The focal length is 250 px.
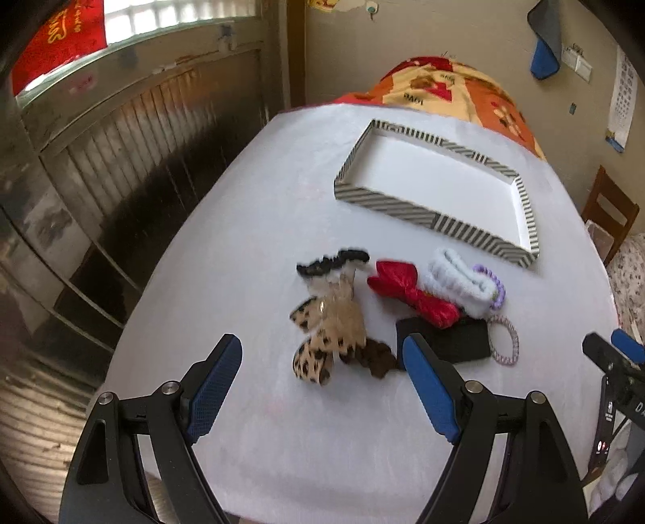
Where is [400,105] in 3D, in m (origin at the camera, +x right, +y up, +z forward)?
(0.183, 0.385, 0.467)

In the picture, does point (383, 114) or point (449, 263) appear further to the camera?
point (383, 114)

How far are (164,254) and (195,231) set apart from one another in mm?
55

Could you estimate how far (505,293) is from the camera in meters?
0.26

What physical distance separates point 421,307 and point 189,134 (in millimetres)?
503

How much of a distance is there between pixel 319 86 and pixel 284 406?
37.70 inches

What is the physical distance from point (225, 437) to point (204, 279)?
0.580ft

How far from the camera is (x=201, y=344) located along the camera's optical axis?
22.6 cm

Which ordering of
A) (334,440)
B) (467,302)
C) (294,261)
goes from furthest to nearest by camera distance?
1. (294,261)
2. (467,302)
3. (334,440)

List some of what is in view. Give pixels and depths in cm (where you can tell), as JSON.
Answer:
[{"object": "striped shallow box", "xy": [387, 204], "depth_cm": 32.1}, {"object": "black pouch", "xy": [452, 341], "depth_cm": 20.7}, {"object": "white fluffy scrunchie", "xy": [460, 282], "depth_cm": 20.4}, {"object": "red bow", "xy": [407, 288], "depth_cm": 23.0}, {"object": "leopard-print bow", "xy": [323, 335], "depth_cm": 17.0}, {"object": "silver-pink bracelet", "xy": [504, 341]}]

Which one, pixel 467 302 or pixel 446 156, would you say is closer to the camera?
pixel 467 302

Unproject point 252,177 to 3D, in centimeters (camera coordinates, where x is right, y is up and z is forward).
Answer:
(-11.6, 15.4, 38.1)

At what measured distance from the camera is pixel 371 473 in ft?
0.53

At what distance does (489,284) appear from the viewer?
196 millimetres

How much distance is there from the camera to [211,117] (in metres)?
0.43

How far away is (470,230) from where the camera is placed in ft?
0.95

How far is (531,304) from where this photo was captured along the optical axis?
0.25 m

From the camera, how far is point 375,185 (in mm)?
372
